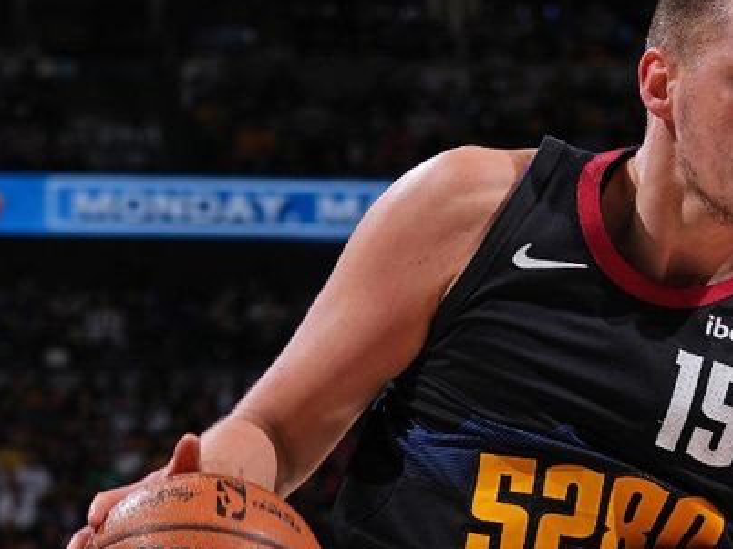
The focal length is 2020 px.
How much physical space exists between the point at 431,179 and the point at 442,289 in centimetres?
20

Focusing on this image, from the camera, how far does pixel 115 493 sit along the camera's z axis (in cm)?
339

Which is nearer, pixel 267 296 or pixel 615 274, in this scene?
pixel 615 274

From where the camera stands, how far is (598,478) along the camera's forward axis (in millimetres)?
3508

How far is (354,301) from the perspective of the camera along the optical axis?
3653 mm

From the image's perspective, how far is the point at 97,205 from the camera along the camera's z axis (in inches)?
887

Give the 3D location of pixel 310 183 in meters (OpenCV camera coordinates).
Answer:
(-0.62, -1.02, 22.60)

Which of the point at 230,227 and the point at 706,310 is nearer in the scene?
the point at 706,310

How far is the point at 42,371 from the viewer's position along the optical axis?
2230 cm

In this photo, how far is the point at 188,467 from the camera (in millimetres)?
3424

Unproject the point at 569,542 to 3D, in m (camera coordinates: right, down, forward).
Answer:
(0.35, 0.47, 3.50)

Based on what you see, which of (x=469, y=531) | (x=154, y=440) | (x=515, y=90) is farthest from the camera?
(x=515, y=90)

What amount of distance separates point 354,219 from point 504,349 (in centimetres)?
1867

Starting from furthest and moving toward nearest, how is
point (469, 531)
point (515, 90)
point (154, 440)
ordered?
point (515, 90) > point (154, 440) > point (469, 531)

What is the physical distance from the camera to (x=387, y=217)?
367 cm

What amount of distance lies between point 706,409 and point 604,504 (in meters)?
0.25

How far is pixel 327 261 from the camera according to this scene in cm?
2475

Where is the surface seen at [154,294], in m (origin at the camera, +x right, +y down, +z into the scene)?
(-2.50, 0.23, 23.92)

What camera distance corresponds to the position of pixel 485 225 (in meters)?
3.71

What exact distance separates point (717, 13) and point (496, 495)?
3.07 feet

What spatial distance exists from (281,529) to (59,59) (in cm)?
2278

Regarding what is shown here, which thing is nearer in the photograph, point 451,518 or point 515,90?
point 451,518

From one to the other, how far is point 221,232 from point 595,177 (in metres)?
19.0
